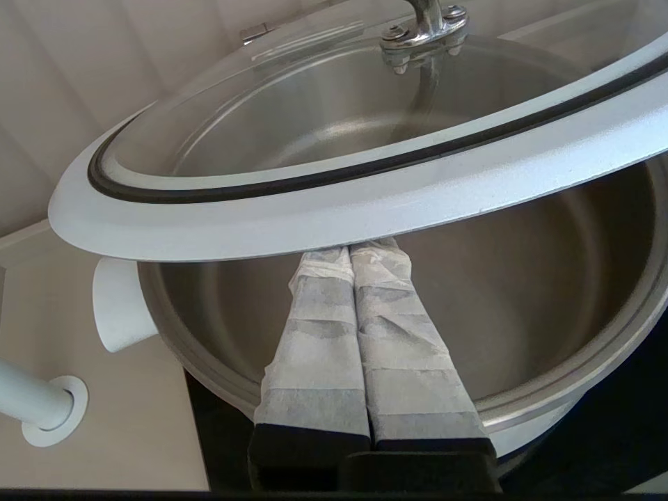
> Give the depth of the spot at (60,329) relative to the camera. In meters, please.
0.395 meters
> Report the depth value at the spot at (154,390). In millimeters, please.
348 millimeters
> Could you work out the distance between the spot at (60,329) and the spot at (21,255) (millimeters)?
115 millimeters
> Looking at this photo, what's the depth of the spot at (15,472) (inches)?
12.7 inches
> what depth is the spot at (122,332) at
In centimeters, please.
27.5 centimeters
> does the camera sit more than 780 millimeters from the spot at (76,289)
no
